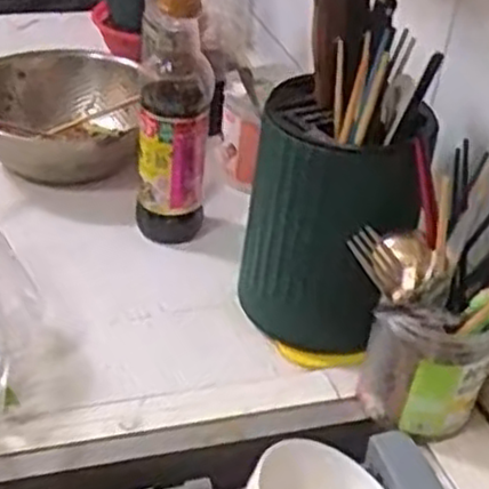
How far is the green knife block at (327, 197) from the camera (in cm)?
74.9
